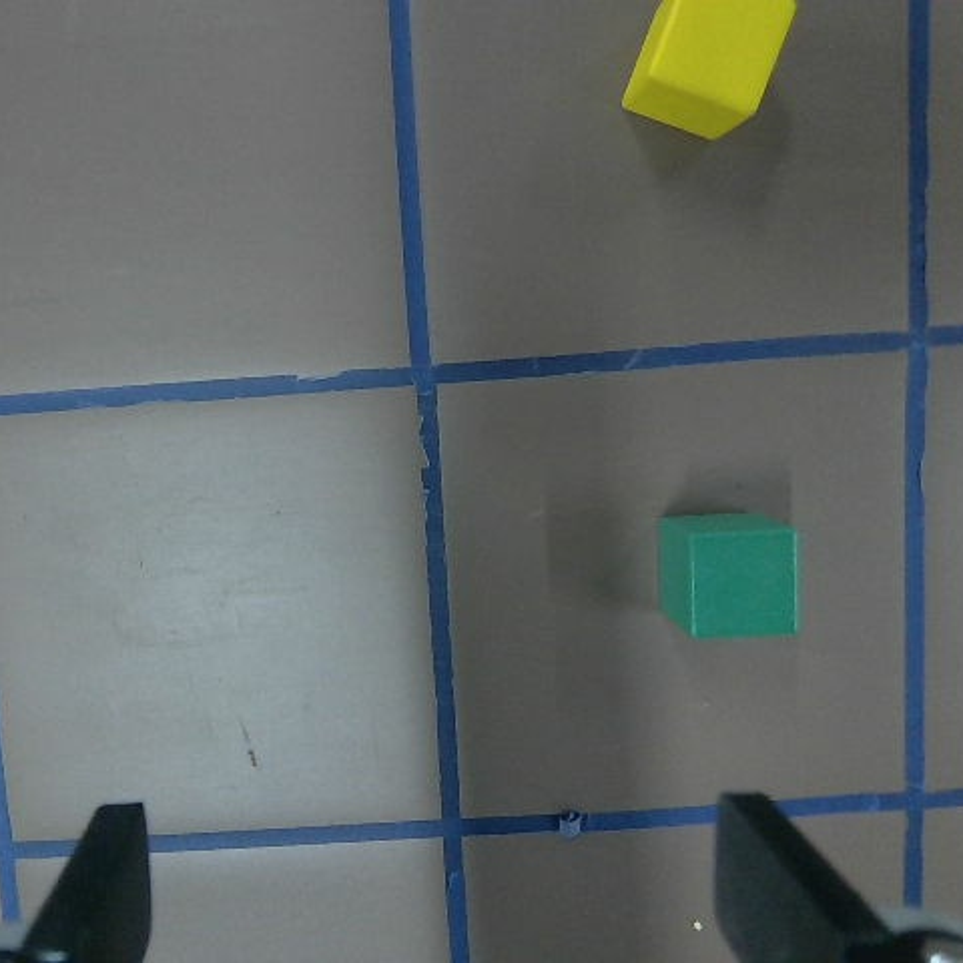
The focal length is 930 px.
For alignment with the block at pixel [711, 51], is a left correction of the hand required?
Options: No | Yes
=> No
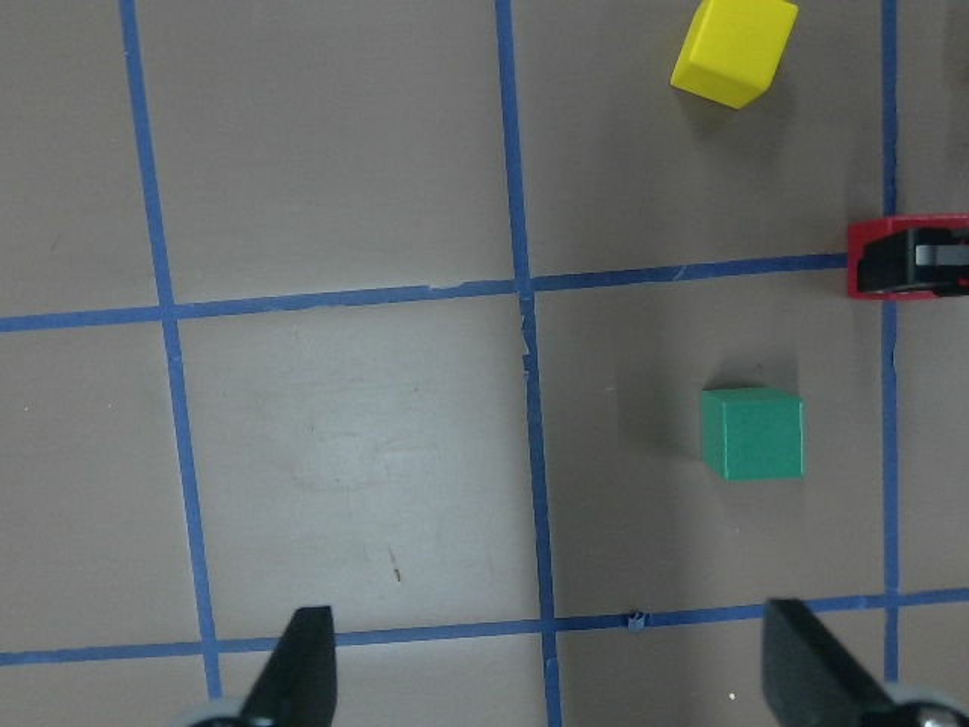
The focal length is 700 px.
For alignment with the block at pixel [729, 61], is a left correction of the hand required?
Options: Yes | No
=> No
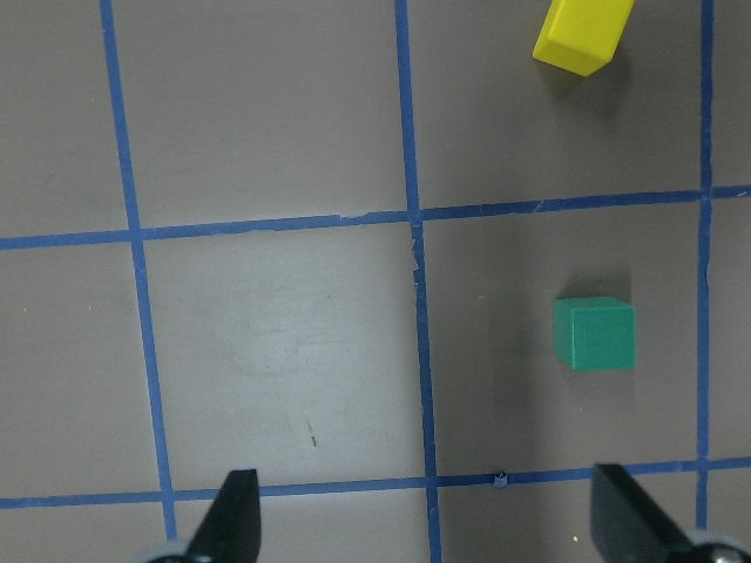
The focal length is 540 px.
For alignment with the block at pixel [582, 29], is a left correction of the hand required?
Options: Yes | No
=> No
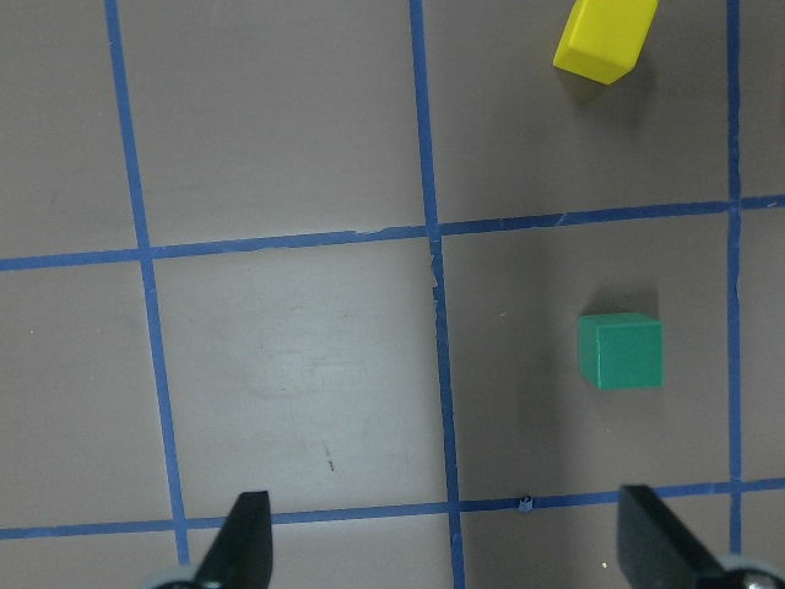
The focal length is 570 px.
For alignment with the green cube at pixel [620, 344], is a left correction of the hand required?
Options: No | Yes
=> No
